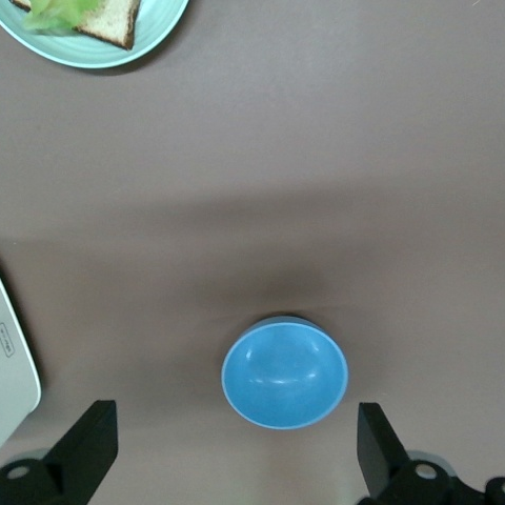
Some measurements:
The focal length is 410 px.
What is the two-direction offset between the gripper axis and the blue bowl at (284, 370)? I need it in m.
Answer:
0.032 metres to the right and 0.099 metres down.
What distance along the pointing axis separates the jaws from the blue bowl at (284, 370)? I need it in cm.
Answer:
30.7 centimetres.
